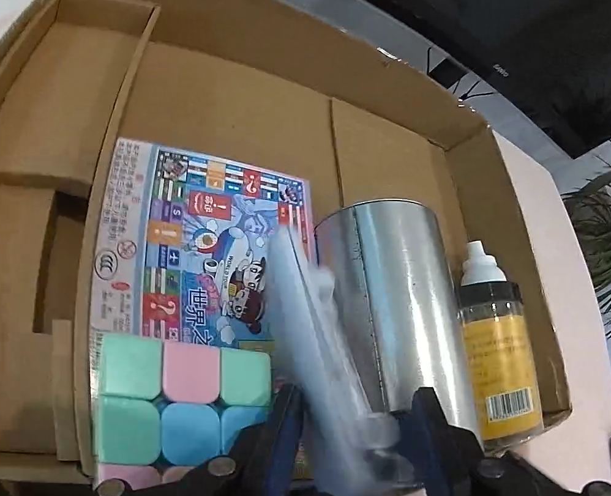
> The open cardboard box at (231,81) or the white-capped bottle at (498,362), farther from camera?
The open cardboard box is deeper.
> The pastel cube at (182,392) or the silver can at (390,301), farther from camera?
The silver can is deeper.
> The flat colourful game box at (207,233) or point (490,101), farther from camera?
Point (490,101) is deeper.
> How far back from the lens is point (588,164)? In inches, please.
Its depth is about 45 inches.
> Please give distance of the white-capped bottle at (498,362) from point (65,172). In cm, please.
Straight line: 26 centimetres.
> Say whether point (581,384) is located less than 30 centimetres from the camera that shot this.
no
